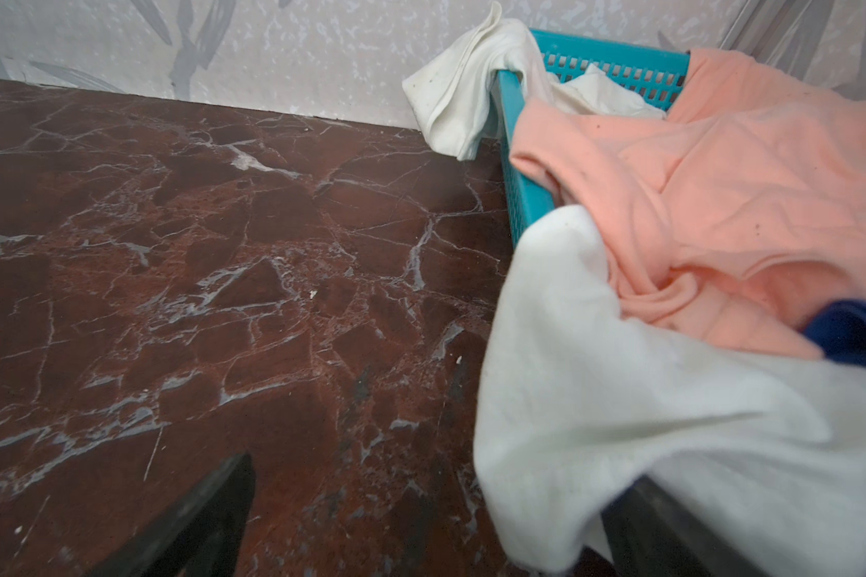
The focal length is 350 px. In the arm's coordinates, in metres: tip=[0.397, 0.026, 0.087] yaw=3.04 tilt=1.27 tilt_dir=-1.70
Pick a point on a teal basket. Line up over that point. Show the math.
Teal basket: pixel (528, 188)
Spot straight below the gripper: (398, 538)
Offset right in the image ≈ 0.041 m
Offset up in the image ≈ 0.088 m
Image right, in the arm's axes = (cos(yaw), sin(yaw)) = (cos(3.04), sin(3.04)) = (-0.995, 0.101)
Image up, in the arm's axes = (-sin(yaw), cos(yaw)) = (-0.101, -0.995)
Move = offset right × image right + offset up × image up = 0.041 × (-0.995, 0.101) + 0.088 × (-0.101, -0.995) = (-0.050, -0.083) m
New position = tip + move = (0.397, 0.026) + (-0.050, -0.083) = (0.347, -0.057) m
Length of the move = √((-0.050)² + (-0.083)²) = 0.097 m
Lined up already (within 0.02 m)? 0.097 ≥ 0.02, so no
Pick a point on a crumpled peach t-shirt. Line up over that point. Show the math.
Crumpled peach t-shirt: pixel (714, 200)
Spot straight below the gripper: (398, 538)
Offset right in the image ≈ 0.144 m
Offset up in the image ≈ 0.112 m
Image right, in the arm's axes = (cos(yaw), sin(yaw)) = (cos(3.04), sin(3.04)) = (-0.995, 0.101)
Image up, in the arm's axes = (-sin(yaw), cos(yaw)) = (-0.101, -0.995)
Move = offset right × image right + offset up × image up = 0.144 × (-0.995, 0.101) + 0.112 × (-0.101, -0.995) = (-0.155, -0.097) m
New position = tip + move = (0.397, 0.026) + (-0.155, -0.097) = (0.242, -0.071) m
Length of the move = √((-0.155)² + (-0.097)²) = 0.183 m
Lined up already (within 0.02 m)? 0.183 ≥ 0.02, so no
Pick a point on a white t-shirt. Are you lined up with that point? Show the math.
White t-shirt: pixel (473, 83)
Spot straight below the gripper: (398, 538)
Offset right in the image ≈ 0.040 m
Offset up in the image ≈ 0.243 m
Image right, in the arm's axes = (cos(yaw), sin(yaw)) = (cos(3.04), sin(3.04)) = (-0.995, 0.101)
Image up, in the arm's axes = (-sin(yaw), cos(yaw)) = (-0.101, -0.995)
Move = offset right × image right + offset up × image up = 0.040 × (-0.995, 0.101) + 0.243 × (-0.101, -0.995) = (-0.064, -0.238) m
New position = tip + move = (0.397, 0.026) + (-0.064, -0.238) = (0.333, -0.212) m
Length of the move = √((-0.064)² + (-0.238)²) = 0.246 m
Lined up (within 0.02 m)? 0.246 ≥ 0.02, so no
